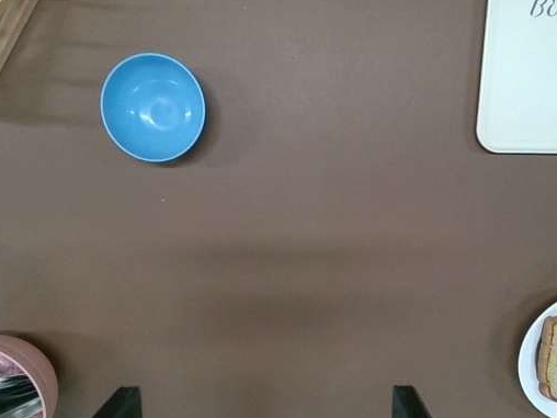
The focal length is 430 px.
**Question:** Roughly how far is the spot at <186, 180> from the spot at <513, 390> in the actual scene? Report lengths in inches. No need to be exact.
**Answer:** 24 inches

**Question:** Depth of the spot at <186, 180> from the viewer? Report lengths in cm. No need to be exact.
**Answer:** 61 centimeters

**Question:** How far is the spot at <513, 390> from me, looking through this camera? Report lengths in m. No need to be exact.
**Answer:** 0.64 meters

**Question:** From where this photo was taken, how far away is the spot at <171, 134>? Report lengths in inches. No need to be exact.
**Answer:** 23 inches

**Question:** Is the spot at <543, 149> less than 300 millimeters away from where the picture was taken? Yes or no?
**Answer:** no

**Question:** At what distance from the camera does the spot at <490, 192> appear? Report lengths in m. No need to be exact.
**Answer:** 0.60 meters

